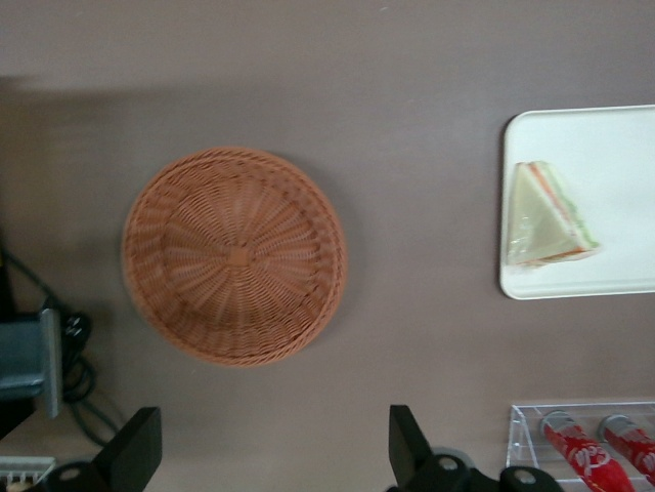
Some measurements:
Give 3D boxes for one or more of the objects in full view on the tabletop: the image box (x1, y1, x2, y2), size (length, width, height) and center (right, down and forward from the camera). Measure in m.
- round wicker basket: [123, 148, 347, 366], [0.284, 0.283, 0.054], [-0.122, 0.017, 0.547] m

